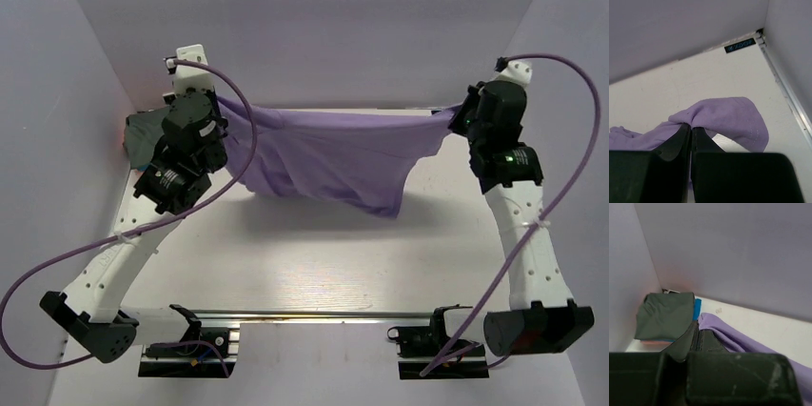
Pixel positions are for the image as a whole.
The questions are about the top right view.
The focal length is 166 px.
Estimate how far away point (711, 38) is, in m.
0.593
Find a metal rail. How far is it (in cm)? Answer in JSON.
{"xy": [795, 110], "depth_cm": 48.0}
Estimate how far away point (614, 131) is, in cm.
56.8
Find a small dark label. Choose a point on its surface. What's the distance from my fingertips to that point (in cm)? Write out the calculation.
Where the fingertips would meet: at (693, 122), depth: about 14.9 cm
Small dark label: at (739, 45), depth: about 59.7 cm
Ahead = object depth - fingertip depth = 59.7 - 14.9 = 44.8 cm
Right of the fingertips: about 14.7 cm
Down from the fingertips: about -23.0 cm
Total distance = sqrt(ahead^2 + right^2 + down^2) = sqrt(44.8^2 + 14.7^2 + (-23.0)^2) = 52.5 cm
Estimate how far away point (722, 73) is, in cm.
56.8
